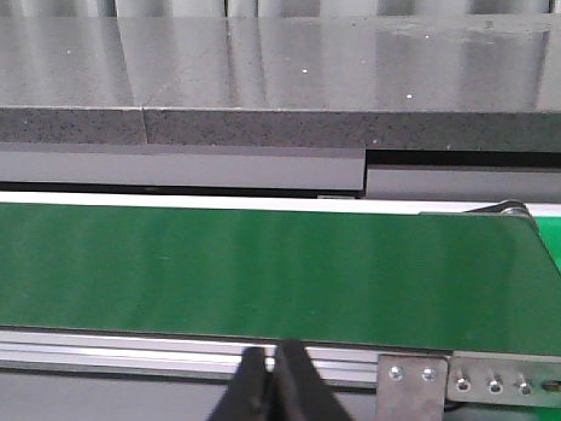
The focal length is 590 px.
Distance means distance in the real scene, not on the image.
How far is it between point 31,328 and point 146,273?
0.234ft

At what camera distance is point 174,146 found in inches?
23.88

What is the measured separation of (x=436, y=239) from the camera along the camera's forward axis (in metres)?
0.383

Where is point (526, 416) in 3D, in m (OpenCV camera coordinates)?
(0.139, 0.117, 0.335)

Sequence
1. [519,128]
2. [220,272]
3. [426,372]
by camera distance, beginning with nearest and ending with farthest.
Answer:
[426,372] → [220,272] → [519,128]

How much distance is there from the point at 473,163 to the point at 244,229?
0.283 m

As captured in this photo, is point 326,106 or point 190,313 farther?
point 326,106

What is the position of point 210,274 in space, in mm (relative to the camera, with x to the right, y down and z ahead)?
(-42, 39, 354)

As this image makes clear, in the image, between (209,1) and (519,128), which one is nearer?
(519,128)

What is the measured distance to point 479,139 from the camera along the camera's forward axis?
55.2 cm

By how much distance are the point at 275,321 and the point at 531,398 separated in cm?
12.9

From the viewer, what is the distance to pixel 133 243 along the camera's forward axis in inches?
15.45

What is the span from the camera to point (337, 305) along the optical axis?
322 mm

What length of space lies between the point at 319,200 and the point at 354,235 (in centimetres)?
21.5

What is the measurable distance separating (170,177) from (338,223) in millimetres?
271

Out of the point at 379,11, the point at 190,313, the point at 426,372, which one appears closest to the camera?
the point at 426,372

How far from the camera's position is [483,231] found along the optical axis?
39.1cm

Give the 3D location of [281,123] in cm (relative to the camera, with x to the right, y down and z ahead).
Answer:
(0.1, -8.3, 56.9)

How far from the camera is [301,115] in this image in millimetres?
564

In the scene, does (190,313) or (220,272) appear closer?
(190,313)

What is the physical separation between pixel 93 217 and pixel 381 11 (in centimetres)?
80.7

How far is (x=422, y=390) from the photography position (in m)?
0.289

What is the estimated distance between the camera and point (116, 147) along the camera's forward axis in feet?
2.030
